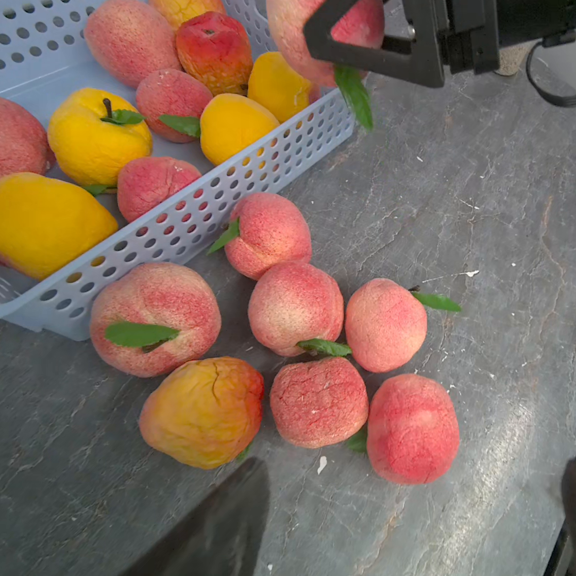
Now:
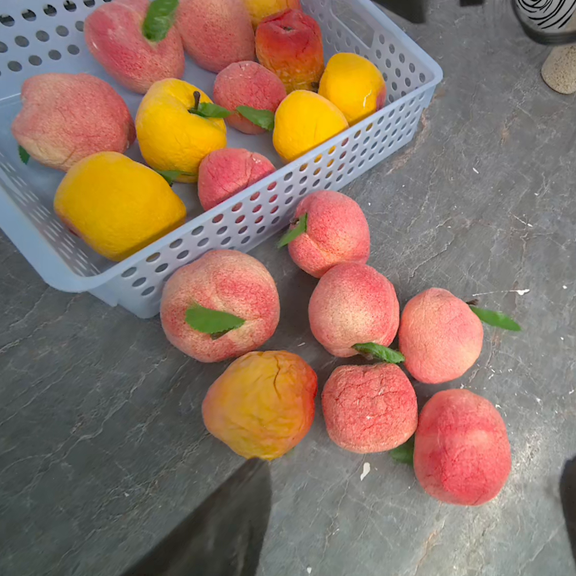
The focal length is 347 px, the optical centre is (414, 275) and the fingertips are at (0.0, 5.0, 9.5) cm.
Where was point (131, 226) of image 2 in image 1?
[65, 244]
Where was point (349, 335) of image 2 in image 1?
[289, 334]
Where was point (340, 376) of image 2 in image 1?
[284, 375]
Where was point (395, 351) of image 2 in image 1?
[341, 344]
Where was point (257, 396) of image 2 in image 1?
[194, 404]
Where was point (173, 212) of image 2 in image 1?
[105, 226]
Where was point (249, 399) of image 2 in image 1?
[186, 407]
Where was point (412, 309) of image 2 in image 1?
[354, 302]
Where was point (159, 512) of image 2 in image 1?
[110, 531]
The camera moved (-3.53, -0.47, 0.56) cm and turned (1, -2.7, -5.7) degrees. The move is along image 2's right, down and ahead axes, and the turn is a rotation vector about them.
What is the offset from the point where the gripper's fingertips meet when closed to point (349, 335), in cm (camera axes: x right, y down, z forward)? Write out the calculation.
In image 1: (289, 334)
Lens distortion: small
With the camera's turn undone = (289, 334) rotated by (-1, 2.7, 5.7) degrees = (301, 327)
Shift in x = 301 - 349 = -48 px
Pixels from centre = 301 - 414 = -113 px
Depth = (focal length * move right - pixels from centre * move ahead) / shift = (347 * (-3.53) - (-113) * 0.56) / (-48) = (-1224.91 - (-63.28)) / (-48) = -1161.63 / (-48) = 24.2 cm
Right of the camera: about -4.5 cm
Down from the camera: about 4.0 cm
Offset = (right, down, depth) - fingertips = (-4.5, 4.0, 24.2) - (0.0, 5.0, 9.5) = (-4.5, -1.0, 14.7) cm
Between the fingers? no
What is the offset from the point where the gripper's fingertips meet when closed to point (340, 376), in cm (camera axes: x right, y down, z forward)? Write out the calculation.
In image 1: (284, 375)
Lens distortion: small
With the camera's turn undone = (284, 375) rotated by (-1, 2.7, 5.7) degrees = (292, 367)
Shift in x = 292 - 340 = -48 px
Pixels from centre = 292 - 414 = -122 px
Depth = (focal length * move right - pixels from centre * move ahead) / shift = (347 * (-3.53) - (-122) * 0.56) / (-48) = (-1224.91 - (-68.32)) / (-48) = -1156.59 / (-48) = 24.1 cm
Right of the camera: about -5.1 cm
Down from the camera: about 6.6 cm
Offset = (right, down, depth) - fingertips = (-5.1, 6.6, 24.1) - (0.0, 5.0, 9.5) = (-5.1, 1.6, 14.6) cm
Between the fingers? no
